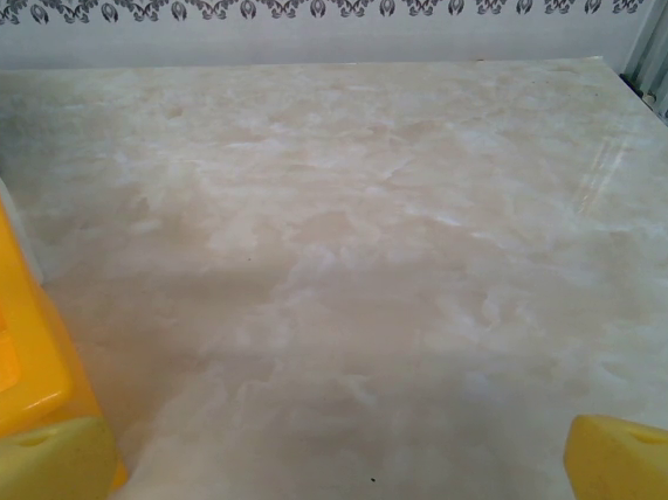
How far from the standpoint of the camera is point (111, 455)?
92 millimetres

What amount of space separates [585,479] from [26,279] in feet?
0.521

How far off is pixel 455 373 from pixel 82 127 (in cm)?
31.9

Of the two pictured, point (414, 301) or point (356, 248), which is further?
point (356, 248)

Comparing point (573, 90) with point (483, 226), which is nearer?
point (483, 226)

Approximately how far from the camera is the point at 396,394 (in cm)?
19.2

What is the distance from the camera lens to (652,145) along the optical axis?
1.062ft

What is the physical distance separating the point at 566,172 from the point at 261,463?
0.849 ft

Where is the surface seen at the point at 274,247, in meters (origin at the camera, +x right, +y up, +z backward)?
(-0.033, 0.001, -0.256)

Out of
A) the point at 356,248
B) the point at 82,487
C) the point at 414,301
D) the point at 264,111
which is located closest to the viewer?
the point at 82,487

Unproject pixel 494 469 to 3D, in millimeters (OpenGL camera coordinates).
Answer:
(61, -83, -170)

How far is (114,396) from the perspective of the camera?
193mm

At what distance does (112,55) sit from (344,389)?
0.389 metres

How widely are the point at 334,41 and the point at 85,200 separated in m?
0.259

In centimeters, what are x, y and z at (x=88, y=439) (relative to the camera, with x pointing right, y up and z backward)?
(-4.6, -3.5, -8.4)

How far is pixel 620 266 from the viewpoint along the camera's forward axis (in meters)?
0.241

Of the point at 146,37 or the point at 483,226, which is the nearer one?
the point at 483,226

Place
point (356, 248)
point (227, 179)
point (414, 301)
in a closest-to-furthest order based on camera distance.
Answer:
point (414, 301)
point (356, 248)
point (227, 179)

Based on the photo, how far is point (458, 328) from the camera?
21.5 centimetres

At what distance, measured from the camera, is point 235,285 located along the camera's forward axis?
9.31 inches

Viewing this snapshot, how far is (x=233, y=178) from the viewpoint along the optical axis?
0.301m

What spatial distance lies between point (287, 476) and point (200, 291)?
0.339 feet

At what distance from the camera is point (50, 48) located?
0.419 metres
